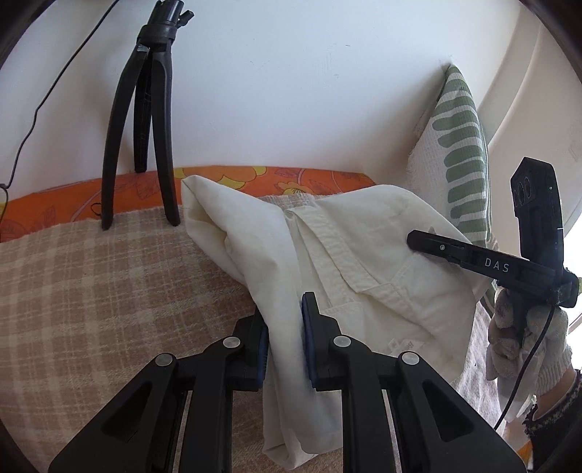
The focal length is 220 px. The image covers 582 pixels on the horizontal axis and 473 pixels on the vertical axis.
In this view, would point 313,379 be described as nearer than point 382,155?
Yes

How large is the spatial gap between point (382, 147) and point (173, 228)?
1.506ft

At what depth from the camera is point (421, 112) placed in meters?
0.40

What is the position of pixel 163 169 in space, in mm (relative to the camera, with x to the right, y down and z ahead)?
(-103, -59, 159)

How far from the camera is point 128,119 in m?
0.17

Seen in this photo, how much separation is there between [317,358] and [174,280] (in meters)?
0.13

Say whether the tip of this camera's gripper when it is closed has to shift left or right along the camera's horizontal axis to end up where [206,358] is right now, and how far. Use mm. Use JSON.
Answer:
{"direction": "left", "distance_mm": 28}

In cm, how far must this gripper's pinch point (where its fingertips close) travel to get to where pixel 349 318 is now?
6.4

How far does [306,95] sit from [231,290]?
0.27 meters

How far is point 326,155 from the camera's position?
0.39 meters

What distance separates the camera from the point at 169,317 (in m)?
0.13

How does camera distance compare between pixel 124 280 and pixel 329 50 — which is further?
pixel 329 50

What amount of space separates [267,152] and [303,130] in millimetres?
66

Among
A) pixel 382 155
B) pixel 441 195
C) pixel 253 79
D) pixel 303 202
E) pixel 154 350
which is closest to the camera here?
pixel 154 350

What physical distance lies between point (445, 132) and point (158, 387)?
1.880 feet

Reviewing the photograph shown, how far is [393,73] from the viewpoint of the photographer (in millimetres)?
282

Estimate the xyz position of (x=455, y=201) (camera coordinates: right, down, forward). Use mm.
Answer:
(376, -85, 388)

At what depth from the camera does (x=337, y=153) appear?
393 millimetres

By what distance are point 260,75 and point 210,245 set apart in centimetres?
21.6

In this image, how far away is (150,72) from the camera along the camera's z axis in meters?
0.11

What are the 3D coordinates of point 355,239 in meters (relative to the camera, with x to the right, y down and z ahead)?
(0.065, 0.000, 0.205)

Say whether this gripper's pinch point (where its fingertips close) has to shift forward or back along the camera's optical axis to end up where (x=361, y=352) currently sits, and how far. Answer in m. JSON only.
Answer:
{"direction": "back", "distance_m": 0.060}

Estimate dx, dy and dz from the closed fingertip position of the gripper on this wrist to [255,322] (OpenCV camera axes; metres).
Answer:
(-0.014, 0.002, -0.038)

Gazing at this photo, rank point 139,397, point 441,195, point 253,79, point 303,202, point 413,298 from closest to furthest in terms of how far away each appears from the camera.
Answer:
point 139,397 → point 413,298 → point 253,79 → point 303,202 → point 441,195

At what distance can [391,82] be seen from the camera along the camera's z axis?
298 millimetres

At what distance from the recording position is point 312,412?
8.0cm

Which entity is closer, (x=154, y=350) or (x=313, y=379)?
(x=313, y=379)
